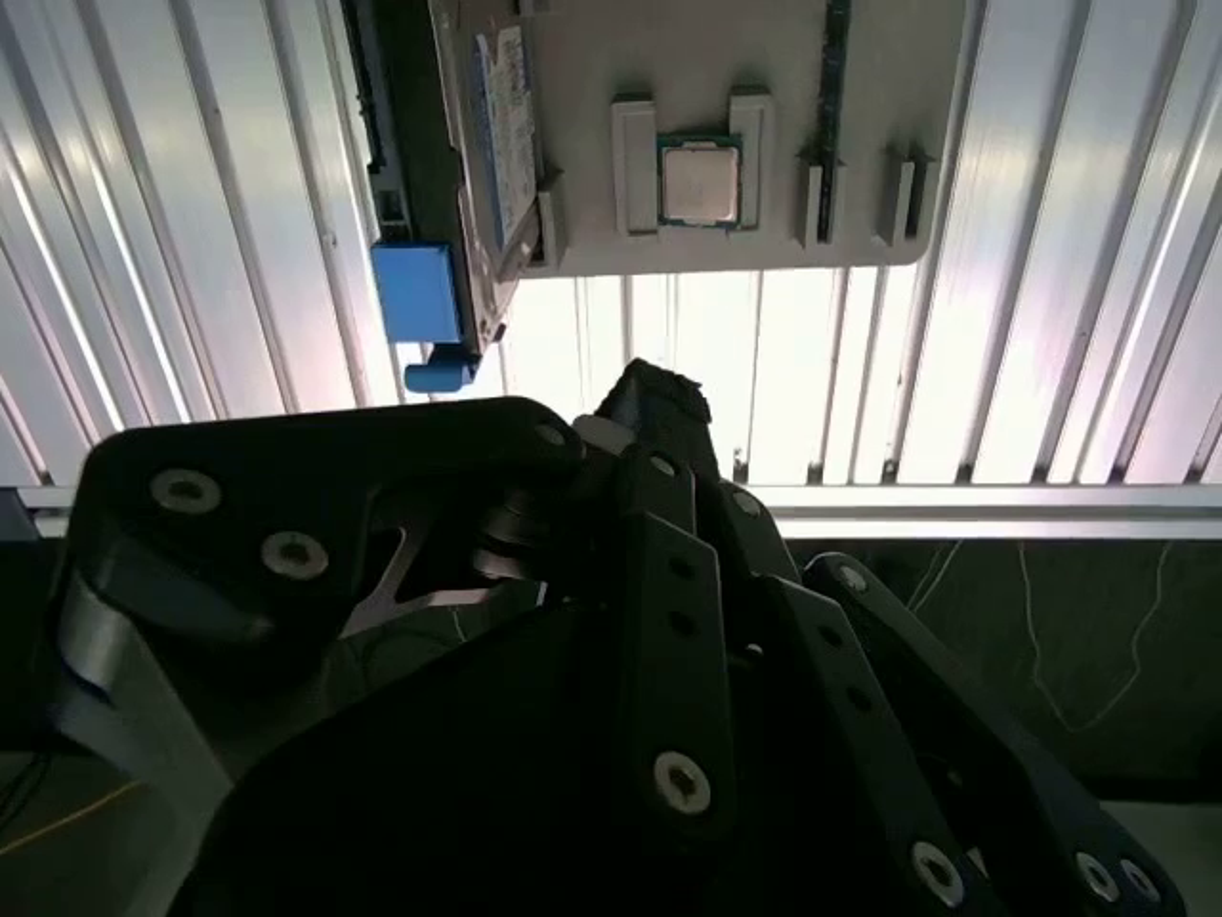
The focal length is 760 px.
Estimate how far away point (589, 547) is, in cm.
11.3
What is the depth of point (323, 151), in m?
0.33
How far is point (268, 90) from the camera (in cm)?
32.0
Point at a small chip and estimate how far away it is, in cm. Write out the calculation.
Pixel: (697, 167)
Edges: (700, 142), (700, 224)
Apparent size = 224 − 142 = 82 px
True size ≈ 3.3 cm
Depth = focal length × true size ÷ apparent size = 760 × 3.3 ÷ 82 = 30.6 cm
